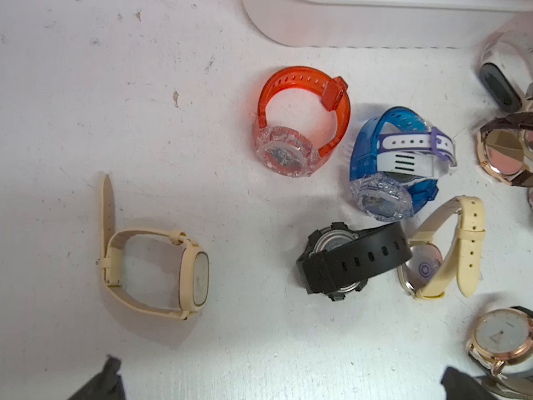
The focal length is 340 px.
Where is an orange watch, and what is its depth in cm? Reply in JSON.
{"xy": [288, 152], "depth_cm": 20.8}
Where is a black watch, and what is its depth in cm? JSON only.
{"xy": [345, 255], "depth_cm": 18.0}
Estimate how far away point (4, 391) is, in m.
0.179
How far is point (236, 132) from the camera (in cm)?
23.5
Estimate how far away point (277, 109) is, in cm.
24.6
